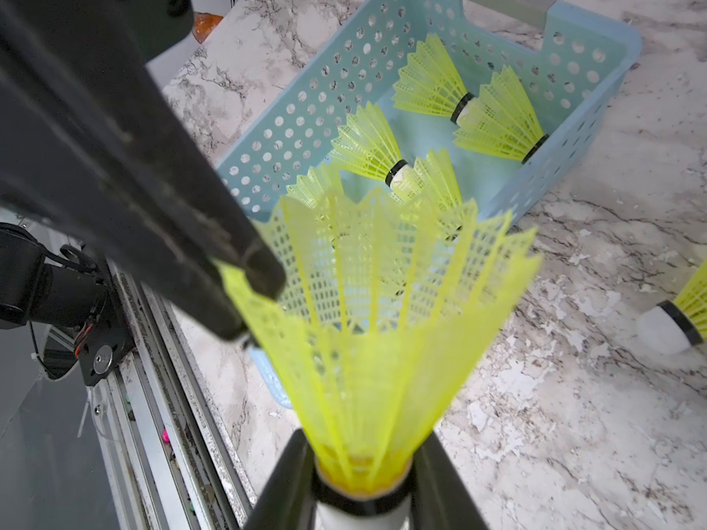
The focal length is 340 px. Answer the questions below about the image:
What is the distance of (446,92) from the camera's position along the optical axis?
0.290 meters

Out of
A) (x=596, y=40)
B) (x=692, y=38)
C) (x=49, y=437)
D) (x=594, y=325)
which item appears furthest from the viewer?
(x=49, y=437)

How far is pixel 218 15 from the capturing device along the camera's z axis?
0.597 metres

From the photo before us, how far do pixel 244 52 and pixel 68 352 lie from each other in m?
0.431

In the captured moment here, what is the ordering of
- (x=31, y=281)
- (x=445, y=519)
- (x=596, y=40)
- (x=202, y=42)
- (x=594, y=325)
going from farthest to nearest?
1. (x=202, y=42)
2. (x=31, y=281)
3. (x=594, y=325)
4. (x=596, y=40)
5. (x=445, y=519)

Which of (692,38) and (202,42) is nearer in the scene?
(692,38)

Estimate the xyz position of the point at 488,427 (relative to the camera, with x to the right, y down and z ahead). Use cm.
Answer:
(9.3, 10.4, 23.9)

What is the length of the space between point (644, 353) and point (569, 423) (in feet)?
0.203

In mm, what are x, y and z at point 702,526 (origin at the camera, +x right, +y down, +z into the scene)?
(187, 131, 187)

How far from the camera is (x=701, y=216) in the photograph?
225 millimetres

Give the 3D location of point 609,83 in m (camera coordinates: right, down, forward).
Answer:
(0.143, -0.095, 0.188)

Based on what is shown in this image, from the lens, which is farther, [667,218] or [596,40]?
[667,218]

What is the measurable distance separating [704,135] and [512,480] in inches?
10.12

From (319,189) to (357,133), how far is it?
55 millimetres

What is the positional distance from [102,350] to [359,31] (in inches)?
16.58

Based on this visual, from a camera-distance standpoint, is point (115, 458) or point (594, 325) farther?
point (115, 458)

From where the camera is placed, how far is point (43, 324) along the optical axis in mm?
414

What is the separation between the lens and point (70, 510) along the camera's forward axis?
365mm

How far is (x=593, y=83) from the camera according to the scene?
22.2 centimetres

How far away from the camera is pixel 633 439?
0.681 feet

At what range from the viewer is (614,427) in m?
0.213

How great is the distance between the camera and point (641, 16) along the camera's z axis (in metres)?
0.277

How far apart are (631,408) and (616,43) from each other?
0.668ft
